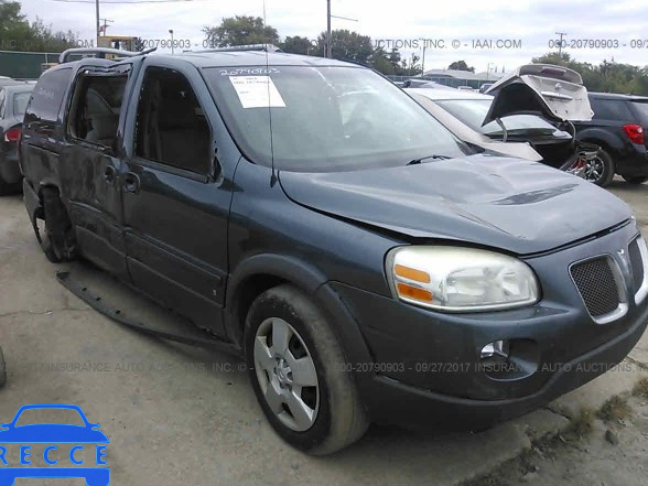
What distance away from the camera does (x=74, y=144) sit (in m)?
4.31

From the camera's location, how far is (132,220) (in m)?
3.56

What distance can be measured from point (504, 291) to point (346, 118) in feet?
4.96

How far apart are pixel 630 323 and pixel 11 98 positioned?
804 cm

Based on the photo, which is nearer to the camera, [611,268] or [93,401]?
[611,268]

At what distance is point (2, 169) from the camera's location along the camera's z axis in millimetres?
7694

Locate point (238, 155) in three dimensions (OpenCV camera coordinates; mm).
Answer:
(-415, -423, 2833)

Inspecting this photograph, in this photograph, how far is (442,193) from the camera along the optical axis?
2539 mm

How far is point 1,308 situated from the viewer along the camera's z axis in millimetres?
4346

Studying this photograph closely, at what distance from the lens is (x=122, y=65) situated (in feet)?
12.8

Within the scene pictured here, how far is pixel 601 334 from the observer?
7.58 ft

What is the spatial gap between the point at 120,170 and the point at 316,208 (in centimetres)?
170

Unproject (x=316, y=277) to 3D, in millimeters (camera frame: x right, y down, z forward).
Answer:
(-29, 139, 2375)

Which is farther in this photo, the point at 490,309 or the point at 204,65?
the point at 204,65

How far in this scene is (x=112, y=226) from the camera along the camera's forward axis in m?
3.82

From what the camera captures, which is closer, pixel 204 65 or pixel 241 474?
pixel 241 474

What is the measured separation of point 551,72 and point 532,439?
12.2ft

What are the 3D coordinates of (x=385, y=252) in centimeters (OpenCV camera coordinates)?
(23, 4, 221)

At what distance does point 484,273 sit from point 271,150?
4.07ft

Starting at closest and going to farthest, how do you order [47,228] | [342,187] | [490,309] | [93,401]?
1. [490,309]
2. [342,187]
3. [93,401]
4. [47,228]

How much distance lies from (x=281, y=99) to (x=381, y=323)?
4.88ft

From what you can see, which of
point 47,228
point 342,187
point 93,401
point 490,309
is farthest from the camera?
point 47,228

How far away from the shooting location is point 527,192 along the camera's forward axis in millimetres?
2645
